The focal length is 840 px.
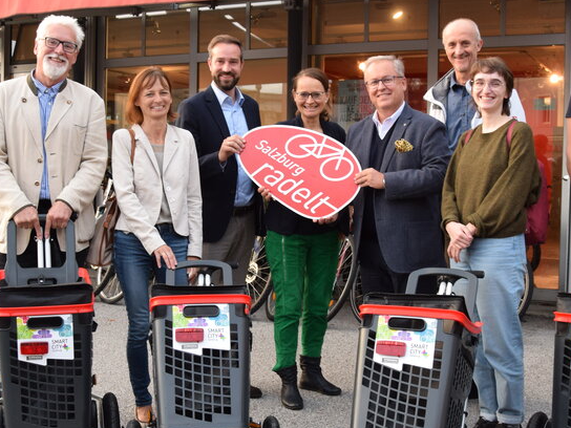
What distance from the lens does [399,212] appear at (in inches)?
159

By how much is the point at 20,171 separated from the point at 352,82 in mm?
5019

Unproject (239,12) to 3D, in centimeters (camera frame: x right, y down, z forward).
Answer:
(-47, -207, 866)

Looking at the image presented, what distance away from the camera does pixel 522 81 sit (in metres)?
7.41

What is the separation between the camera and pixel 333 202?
13.7 ft

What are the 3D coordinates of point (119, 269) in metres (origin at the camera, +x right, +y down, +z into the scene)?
(-0.76, 0.25, 3.89)

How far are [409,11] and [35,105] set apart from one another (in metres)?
4.95

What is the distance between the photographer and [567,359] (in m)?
3.08

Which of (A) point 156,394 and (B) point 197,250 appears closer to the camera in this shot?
(A) point 156,394

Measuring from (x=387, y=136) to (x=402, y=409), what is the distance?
1.65m

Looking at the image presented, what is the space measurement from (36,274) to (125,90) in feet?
21.1

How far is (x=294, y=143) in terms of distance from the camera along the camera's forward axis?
4.35 m

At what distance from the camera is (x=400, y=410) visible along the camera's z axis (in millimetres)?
2914

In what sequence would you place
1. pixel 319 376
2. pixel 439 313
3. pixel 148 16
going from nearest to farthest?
pixel 439 313
pixel 319 376
pixel 148 16

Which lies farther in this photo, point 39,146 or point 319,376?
point 319,376

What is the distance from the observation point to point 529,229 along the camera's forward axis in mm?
4202

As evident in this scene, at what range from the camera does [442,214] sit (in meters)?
3.77

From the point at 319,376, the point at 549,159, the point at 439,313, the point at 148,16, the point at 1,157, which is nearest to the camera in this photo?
the point at 439,313

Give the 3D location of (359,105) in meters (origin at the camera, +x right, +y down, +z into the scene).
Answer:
(0.72, -1.06, 8.18)

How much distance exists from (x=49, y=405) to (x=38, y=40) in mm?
1612

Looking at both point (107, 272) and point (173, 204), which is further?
point (107, 272)

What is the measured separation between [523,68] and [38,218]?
5.11m

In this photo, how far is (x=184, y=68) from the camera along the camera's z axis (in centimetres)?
905
